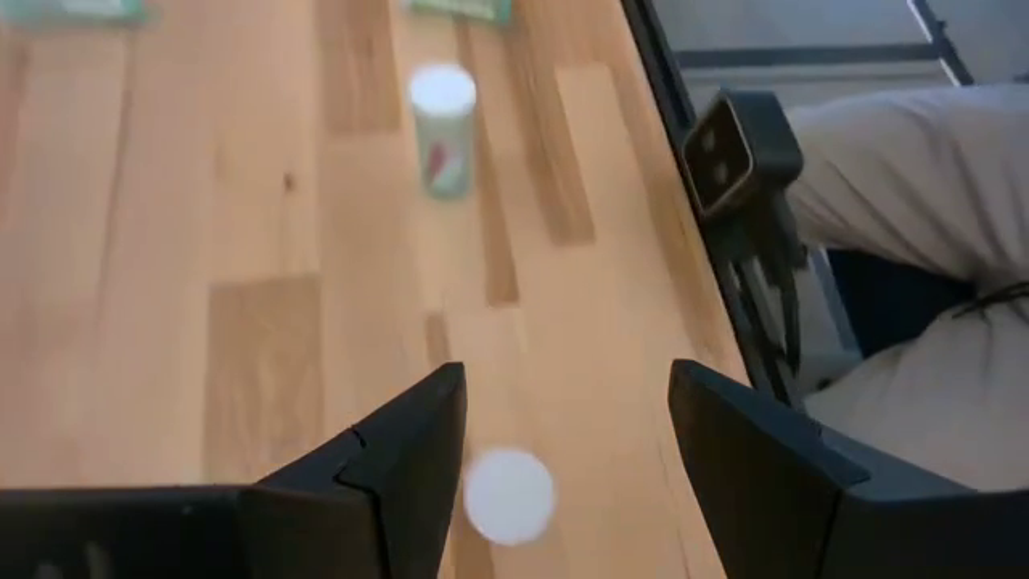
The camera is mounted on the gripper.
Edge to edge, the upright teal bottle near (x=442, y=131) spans 2.3cm.
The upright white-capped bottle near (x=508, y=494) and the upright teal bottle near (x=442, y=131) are 13.7cm apart.
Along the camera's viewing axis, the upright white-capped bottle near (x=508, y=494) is 15.0cm out.
